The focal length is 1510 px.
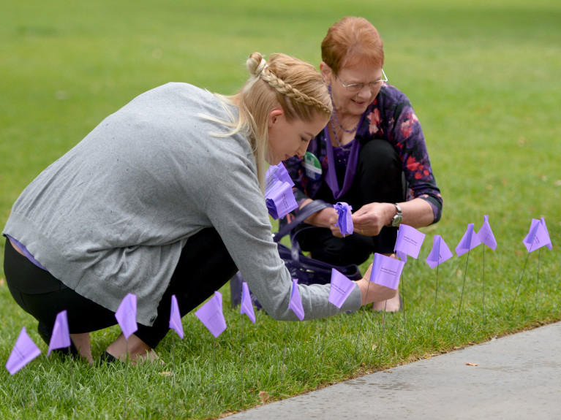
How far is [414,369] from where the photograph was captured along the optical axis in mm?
5695

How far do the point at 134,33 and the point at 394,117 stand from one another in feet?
97.6

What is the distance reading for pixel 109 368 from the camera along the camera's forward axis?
18.6ft

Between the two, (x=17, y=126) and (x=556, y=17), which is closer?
(x=17, y=126)

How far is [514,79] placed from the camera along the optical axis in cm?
2310

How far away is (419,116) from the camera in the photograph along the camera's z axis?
19.0 m

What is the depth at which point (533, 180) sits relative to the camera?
41.2 ft

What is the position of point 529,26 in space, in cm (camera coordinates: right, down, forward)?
(627, -463, 3815)

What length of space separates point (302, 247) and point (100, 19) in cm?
3494

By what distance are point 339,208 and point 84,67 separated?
2144 centimetres

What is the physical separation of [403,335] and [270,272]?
44.6 inches

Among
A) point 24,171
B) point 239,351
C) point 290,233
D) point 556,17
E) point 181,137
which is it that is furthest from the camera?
point 556,17

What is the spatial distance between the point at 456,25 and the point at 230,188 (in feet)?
114

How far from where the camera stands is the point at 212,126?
519cm

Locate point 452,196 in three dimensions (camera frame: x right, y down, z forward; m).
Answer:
(1.36, -0.11, 12.00)

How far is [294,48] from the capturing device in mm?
29875

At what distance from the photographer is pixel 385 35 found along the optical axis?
3481cm

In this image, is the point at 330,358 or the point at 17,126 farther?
the point at 17,126

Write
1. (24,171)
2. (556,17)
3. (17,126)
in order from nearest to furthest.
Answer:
(24,171)
(17,126)
(556,17)

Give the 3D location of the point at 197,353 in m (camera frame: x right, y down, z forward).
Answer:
(-0.34, 0.59, 6.19)

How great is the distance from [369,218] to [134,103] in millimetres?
1372

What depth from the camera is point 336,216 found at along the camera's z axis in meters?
6.78

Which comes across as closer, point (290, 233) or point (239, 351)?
point (239, 351)
